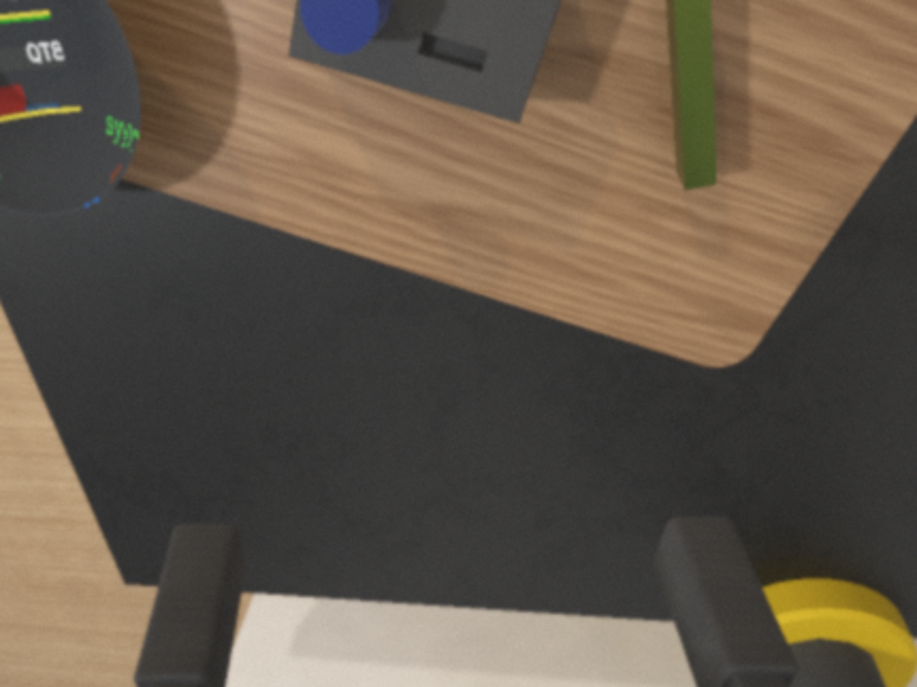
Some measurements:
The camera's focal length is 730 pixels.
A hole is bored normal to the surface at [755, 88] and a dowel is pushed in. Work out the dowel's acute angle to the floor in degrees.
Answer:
90
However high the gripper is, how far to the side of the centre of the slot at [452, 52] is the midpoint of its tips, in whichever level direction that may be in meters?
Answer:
0.051
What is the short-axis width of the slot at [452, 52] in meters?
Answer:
0.006
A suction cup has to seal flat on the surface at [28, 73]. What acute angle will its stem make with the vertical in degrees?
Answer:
0
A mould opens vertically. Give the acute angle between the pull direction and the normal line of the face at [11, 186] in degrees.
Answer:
51
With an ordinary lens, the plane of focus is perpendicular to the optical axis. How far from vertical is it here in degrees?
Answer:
58
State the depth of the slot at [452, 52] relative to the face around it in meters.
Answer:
0.006
